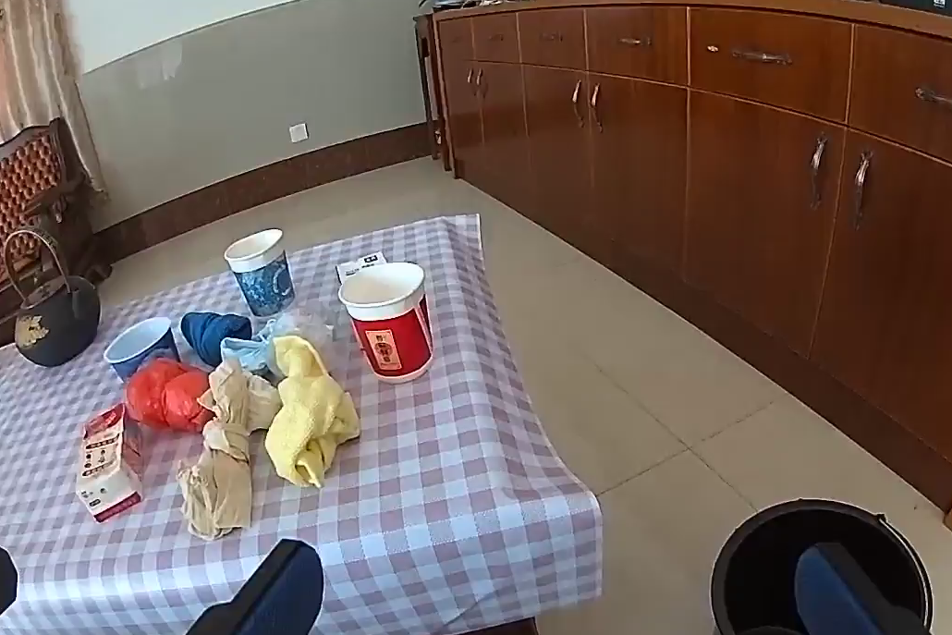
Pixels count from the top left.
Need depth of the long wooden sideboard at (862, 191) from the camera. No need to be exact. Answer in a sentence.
The distance from the camera to the long wooden sideboard at (862, 191) is 76 cm.
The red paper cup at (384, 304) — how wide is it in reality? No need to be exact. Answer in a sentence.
A grasp on the red paper cup at (384, 304) requires a jaw opening of about 6 cm.
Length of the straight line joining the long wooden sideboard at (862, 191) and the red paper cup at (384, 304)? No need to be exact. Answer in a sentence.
The distance separating the long wooden sideboard at (862, 191) and the red paper cup at (384, 304) is roughly 74 cm.
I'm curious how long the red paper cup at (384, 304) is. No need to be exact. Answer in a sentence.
In real life, the red paper cup at (384, 304) is about 9 cm long.
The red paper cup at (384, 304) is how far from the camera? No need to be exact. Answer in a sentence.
Along the camera's viewing axis, the red paper cup at (384, 304) is 39 cm out.
